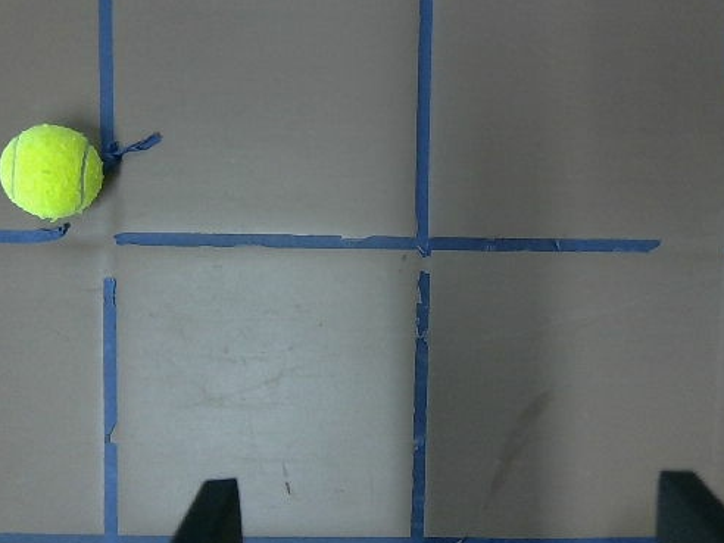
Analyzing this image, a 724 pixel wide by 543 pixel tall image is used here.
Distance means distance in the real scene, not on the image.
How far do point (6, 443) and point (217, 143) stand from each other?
28.7 centimetres

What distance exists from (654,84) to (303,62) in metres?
0.269

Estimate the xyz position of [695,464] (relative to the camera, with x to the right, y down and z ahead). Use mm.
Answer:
(267, 155, 540)

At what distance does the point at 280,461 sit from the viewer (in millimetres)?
547

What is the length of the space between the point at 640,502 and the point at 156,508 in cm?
38.6

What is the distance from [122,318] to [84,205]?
95mm

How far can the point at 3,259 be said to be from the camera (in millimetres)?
534

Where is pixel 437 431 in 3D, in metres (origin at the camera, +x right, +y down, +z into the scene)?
(0.060, 0.127, 0.541)

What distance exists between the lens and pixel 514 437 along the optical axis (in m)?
0.541

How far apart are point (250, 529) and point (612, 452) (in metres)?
0.294

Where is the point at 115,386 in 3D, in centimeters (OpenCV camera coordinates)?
(-19.1, 8.9, 54.3)

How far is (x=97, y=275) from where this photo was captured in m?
0.534

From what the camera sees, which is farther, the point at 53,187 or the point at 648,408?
the point at 648,408

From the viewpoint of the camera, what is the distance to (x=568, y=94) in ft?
1.679

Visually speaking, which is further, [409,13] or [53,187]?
[409,13]

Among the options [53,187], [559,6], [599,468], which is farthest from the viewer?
[599,468]

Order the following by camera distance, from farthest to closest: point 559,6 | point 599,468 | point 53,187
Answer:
point 599,468 > point 559,6 > point 53,187

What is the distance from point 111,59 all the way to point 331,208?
0.200m

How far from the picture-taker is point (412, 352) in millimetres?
535

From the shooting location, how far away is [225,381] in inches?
21.29

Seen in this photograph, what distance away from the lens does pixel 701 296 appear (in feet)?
1.724

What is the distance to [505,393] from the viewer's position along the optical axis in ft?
1.762

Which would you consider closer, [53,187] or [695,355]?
[53,187]
